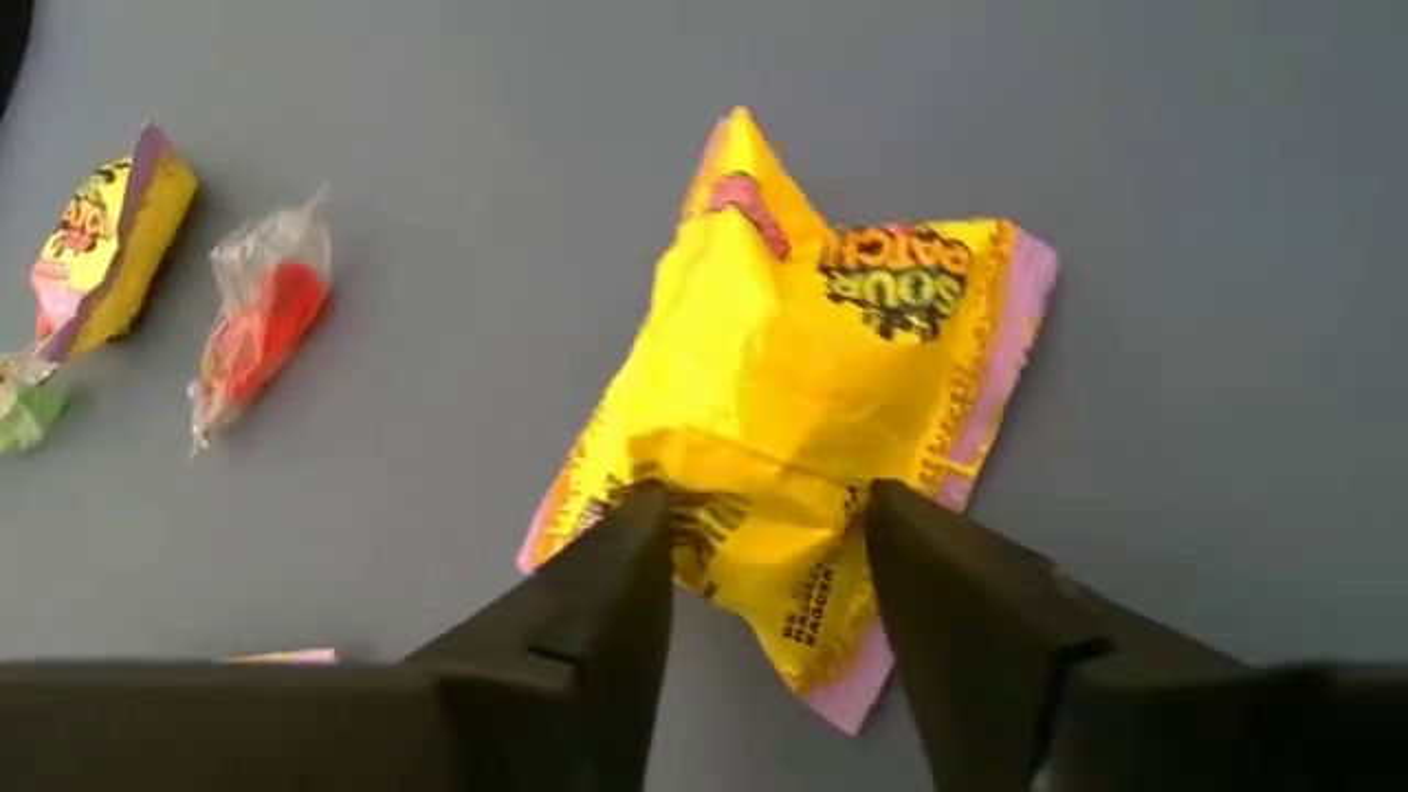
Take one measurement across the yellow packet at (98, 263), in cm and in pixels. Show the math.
Actual size ≈ 7.8 cm
Edges: (51, 359), (163, 134)
Size in the image = √((163 − 51)² + (359 − 134)²) = 251 px
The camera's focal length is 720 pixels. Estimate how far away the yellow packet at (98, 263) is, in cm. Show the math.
Depth = focal length × actual size ÷ size in the image = 720 × 7.8 ÷ 251 = 22.4 cm
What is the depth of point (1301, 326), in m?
0.10
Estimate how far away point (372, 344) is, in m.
0.18
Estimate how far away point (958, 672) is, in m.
0.08
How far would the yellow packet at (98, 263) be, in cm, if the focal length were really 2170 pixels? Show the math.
Depth = focal length × actual size ÷ size in the image = 2170 × 7.8 ÷ 251 = 67.4 cm
